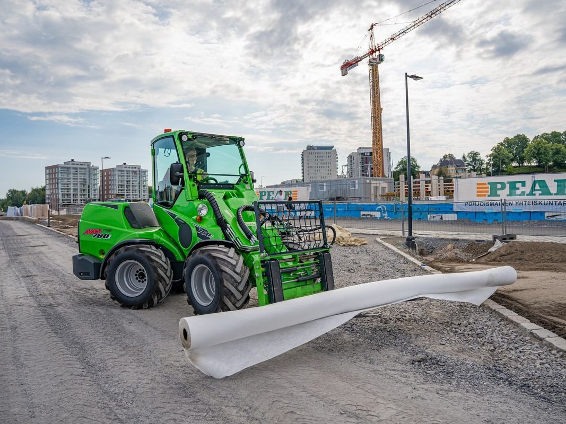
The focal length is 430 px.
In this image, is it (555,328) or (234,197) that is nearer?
(555,328)

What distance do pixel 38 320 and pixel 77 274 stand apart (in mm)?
1419

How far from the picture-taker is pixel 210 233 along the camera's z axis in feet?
20.2

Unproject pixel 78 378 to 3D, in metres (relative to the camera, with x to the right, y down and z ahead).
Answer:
(-2.08, 1.69, 4.36)

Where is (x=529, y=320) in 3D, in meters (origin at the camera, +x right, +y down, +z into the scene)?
(3.36, 1.48, 5.86)

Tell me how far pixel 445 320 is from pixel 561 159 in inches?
3502

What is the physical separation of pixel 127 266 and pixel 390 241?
492 inches

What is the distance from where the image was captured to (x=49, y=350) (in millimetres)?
5216

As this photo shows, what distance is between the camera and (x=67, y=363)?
4767mm

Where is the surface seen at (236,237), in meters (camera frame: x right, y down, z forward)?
(-0.64, 0.35, 5.95)

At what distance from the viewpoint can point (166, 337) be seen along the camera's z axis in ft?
18.3

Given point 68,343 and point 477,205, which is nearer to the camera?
point 68,343

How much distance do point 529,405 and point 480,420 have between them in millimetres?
602

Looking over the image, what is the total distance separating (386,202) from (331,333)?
25197 mm

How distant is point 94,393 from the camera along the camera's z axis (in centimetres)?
401

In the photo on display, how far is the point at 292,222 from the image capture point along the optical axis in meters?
6.17

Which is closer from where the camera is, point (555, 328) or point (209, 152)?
point (555, 328)

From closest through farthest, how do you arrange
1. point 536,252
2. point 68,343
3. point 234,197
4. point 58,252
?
point 68,343 < point 234,197 < point 536,252 < point 58,252

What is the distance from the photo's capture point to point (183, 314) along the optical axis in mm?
6680

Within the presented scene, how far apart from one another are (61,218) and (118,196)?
4364cm

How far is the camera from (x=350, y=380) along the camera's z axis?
13.8 ft

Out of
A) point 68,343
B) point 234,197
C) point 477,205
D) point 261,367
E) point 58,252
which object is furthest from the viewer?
point 477,205

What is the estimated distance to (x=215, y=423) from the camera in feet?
11.3
